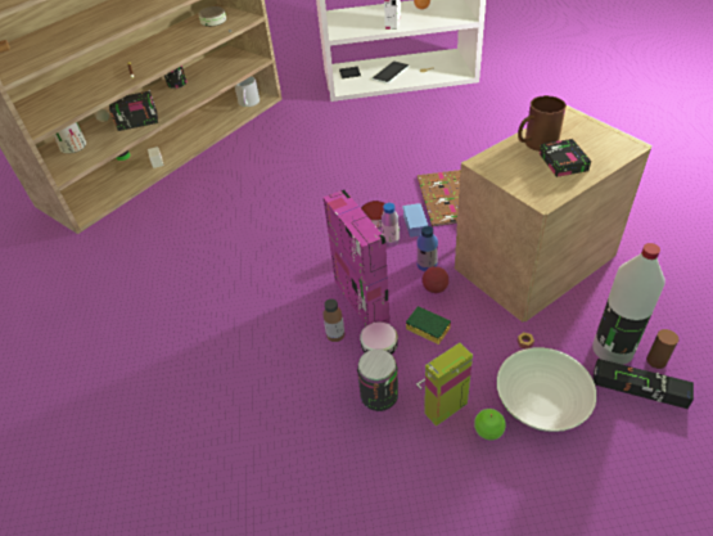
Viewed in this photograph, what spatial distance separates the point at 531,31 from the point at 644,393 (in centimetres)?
175.5

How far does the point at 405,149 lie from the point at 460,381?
3.168 ft

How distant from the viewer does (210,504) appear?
1139 millimetres

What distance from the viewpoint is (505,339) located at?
4.443 feet

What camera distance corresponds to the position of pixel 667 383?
1.202 meters

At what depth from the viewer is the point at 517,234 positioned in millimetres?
1246

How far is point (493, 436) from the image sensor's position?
3.787 feet

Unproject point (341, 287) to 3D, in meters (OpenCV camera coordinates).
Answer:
(-0.038, 0.048, 1.487)

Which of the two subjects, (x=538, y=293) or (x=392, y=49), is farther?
(x=392, y=49)

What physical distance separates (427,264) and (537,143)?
1.328 ft

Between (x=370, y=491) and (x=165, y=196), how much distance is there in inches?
44.54

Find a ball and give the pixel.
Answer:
[436,279]

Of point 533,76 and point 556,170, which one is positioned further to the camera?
point 533,76

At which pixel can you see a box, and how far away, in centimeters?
[447,383], 112.9 centimeters

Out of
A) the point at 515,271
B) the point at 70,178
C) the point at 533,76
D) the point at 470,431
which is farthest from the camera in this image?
the point at 533,76

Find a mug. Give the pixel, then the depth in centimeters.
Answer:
(542, 122), 124.5 centimeters

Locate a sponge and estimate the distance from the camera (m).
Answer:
(428, 324), 1.366 m

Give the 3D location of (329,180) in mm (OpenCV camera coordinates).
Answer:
(-83, -270, 1823)

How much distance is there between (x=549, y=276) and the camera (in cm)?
132.4

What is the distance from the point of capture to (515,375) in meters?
1.267

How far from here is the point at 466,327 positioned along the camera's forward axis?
4.554ft
